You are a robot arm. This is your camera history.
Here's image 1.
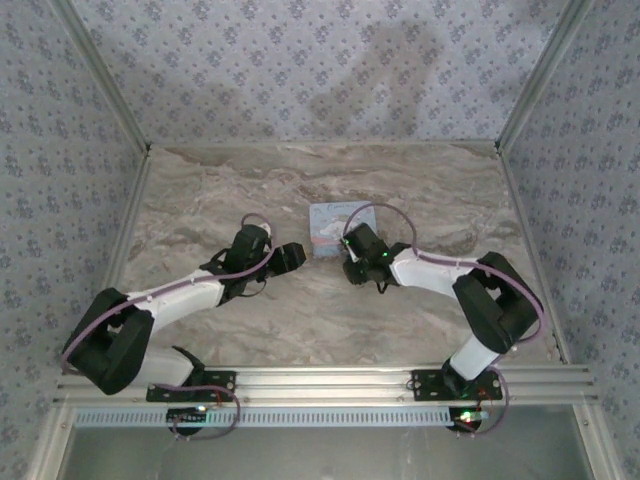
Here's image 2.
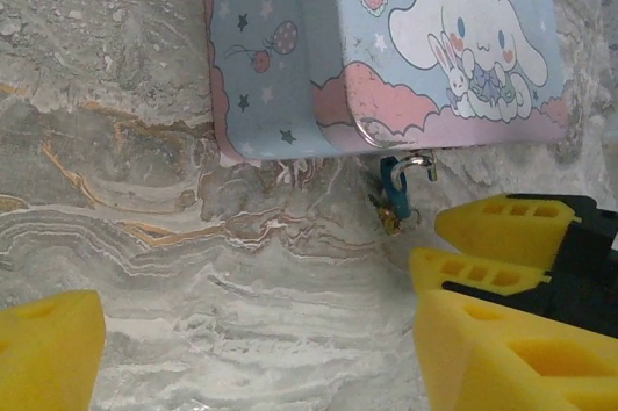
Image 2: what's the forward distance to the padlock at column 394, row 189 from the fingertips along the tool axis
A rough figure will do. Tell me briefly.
Something like 140 millimeters.

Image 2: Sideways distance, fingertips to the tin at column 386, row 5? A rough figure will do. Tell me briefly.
41 millimeters right, more or less.

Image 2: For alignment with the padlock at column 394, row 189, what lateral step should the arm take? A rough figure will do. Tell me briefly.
Looks like 73 millimeters right.

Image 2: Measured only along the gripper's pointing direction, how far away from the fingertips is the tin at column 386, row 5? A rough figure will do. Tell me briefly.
Estimated 82 millimeters.

